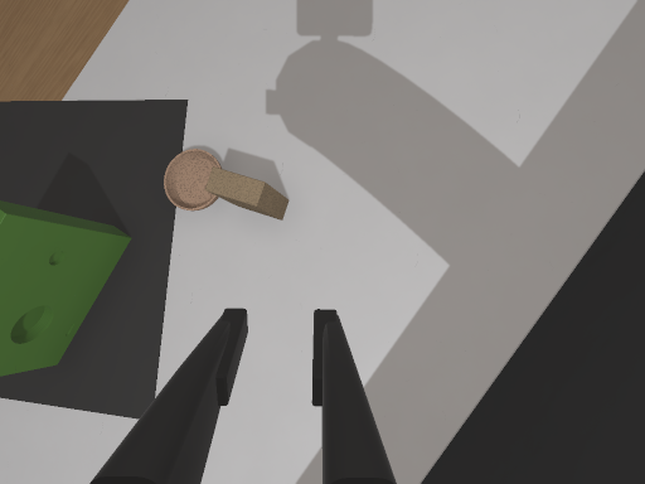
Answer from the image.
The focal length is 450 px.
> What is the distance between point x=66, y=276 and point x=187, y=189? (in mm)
about 170 mm
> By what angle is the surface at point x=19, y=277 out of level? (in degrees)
about 90°
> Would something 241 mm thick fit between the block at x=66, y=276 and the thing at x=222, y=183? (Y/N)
N
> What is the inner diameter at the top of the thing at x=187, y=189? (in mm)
about 72 mm
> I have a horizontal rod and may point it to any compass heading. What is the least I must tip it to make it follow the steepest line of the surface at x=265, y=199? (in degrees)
about 89°
